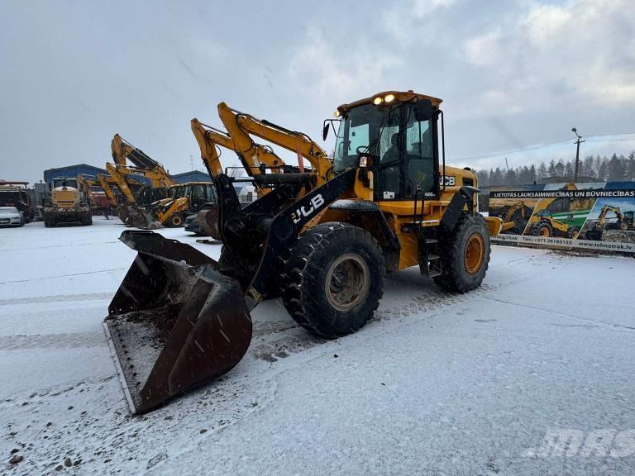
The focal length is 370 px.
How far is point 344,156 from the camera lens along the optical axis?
489 cm

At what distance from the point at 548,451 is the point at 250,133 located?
6797 millimetres

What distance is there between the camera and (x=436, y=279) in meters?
5.06

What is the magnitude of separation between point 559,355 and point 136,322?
3.91m

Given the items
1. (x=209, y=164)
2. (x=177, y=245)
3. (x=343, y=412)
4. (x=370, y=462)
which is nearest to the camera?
(x=370, y=462)

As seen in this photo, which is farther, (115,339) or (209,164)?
(209,164)

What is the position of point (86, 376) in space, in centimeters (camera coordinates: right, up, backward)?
(-180, -108, -290)

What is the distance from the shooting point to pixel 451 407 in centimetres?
233

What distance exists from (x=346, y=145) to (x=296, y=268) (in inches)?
91.5

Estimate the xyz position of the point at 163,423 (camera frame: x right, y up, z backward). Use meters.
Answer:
(-0.94, -1.13, -2.25)

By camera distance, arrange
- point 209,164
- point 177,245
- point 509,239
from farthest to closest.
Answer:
point 509,239 → point 209,164 → point 177,245

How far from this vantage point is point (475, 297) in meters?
4.88

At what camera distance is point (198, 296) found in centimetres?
265

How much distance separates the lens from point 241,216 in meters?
4.23

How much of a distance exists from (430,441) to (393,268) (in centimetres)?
251

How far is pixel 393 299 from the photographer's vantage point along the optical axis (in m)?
4.84

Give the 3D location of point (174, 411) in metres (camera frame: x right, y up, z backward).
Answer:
(-0.92, -1.11, -2.36)

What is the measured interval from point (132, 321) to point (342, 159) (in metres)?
3.13

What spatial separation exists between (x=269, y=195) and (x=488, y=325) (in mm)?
2918

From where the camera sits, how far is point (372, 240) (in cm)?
371

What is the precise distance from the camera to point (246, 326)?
8.91ft

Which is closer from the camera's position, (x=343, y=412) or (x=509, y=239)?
(x=343, y=412)

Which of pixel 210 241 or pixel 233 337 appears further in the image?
pixel 210 241
